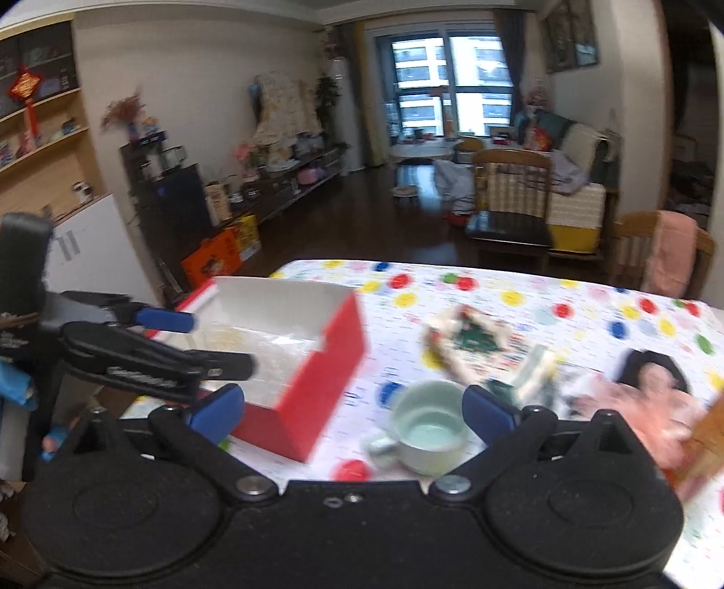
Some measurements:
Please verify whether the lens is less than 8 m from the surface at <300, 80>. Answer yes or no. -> yes
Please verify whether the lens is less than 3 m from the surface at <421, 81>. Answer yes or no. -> no
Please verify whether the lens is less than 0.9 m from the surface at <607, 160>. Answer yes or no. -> no
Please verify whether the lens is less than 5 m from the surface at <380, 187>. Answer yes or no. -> yes
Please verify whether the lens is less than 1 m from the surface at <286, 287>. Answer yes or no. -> yes
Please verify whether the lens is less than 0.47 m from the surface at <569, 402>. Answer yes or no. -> yes
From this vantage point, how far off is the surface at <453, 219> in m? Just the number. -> 2.5
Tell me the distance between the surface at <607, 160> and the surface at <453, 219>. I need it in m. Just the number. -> 1.3
